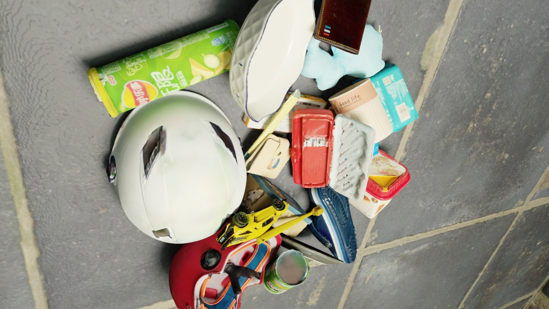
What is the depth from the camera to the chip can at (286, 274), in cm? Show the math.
Edge pixels: (269, 291), (304, 256)
Real size parallel to the image plane ~ 11.1 cm
Apparent size = sqrt((304 - 269)**2 + (291 - 256)**2) = 49 px
Focal length ~ 390 px
Depth = focal length * real size / apparent size = 390 * 11.1 / 49 = 88.3 cm
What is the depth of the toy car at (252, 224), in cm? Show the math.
Edge pixels: (217, 235), (284, 211)
Real size parallel to the image plane ~ 12.3 cm
Apparent size = sqrt((284 - 217)**2 + (235 - 211)**2) = 71 px
Depth = focal length * real size / apparent size = 390 * 12.3 / 71 = 67.6 cm
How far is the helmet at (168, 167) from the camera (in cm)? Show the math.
Edge pixels: (177, 90), (177, 244)
Real size parallel to the image plane ~ 24.8 cm
Apparent size = 244 - 90 = 154 px
Depth = focal length * real size / apparent size = 390 * 24.8 / 154 = 62.8 cm
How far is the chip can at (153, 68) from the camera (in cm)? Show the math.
Edge pixels: (89, 82), (239, 29)
Real size parallel to the image plane ~ 22.9 cm
Apparent size = sqrt((239 - 89)**2 + (82 - 29)**2) = 159 px
Depth = focal length * real size / apparent size = 390 * 22.9 / 159 = 56.2 cm
